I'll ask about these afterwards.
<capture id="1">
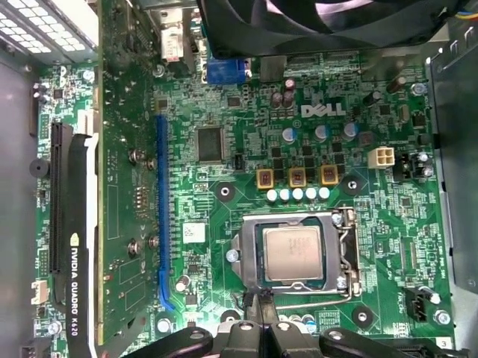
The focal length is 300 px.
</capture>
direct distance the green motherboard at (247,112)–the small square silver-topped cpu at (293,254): 3.5 in
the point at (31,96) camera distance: 7.4 in
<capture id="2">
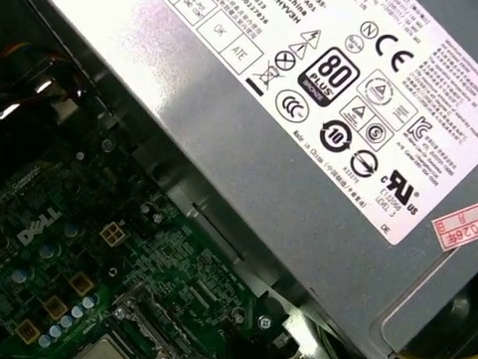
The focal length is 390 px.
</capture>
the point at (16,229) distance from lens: 8.3 in
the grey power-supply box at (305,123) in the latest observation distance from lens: 3.3 in
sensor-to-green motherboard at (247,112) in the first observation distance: 7.2 in
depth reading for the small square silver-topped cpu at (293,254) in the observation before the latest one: 6.6 in
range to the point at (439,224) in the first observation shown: 6.7 in
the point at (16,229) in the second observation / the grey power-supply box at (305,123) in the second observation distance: 7.5 in
